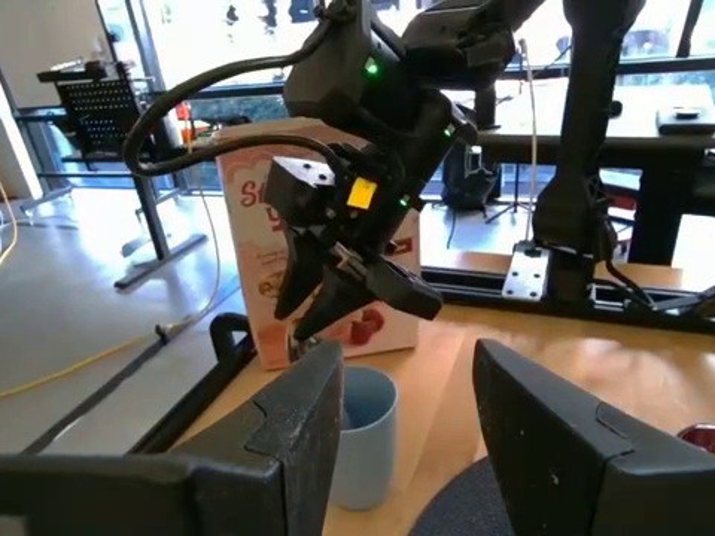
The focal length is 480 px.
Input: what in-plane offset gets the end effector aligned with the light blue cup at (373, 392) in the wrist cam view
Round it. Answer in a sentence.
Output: Lining the jaws up with the light blue cup at (373, 392) requires a translation of 0 centimeters left and 18 centimeters down.
